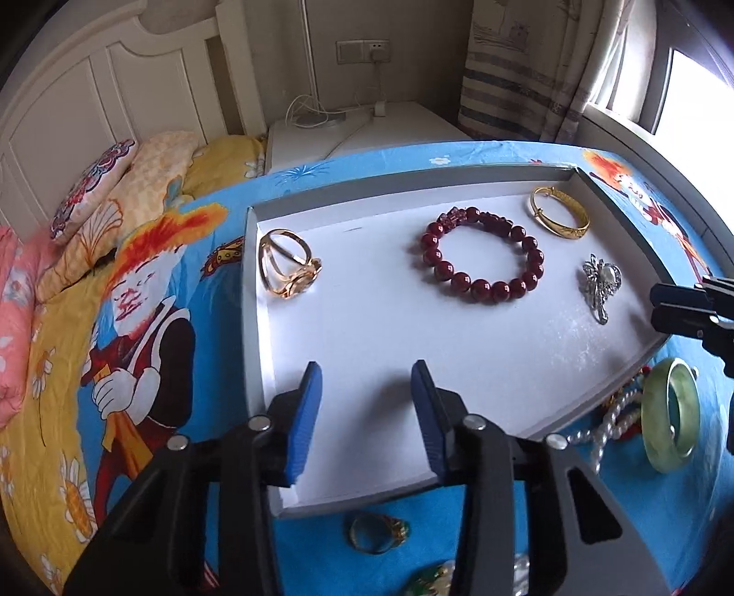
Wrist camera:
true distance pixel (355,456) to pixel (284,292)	9.3 cm
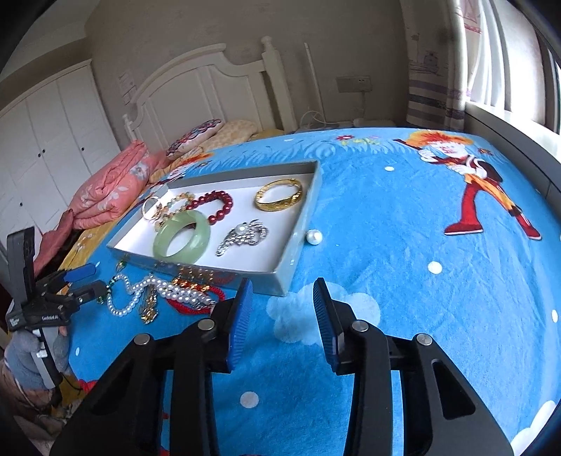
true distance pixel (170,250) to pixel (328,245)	18.7 cm
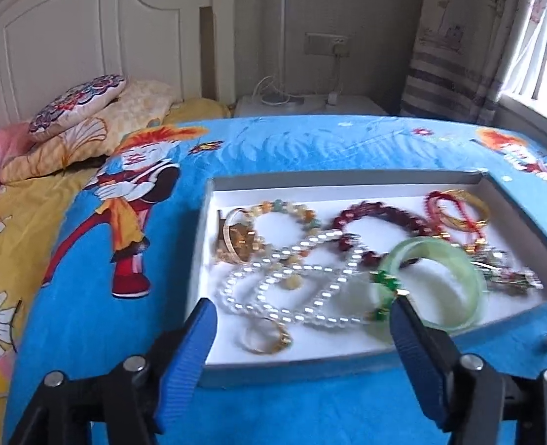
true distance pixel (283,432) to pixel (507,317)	14.5 cm
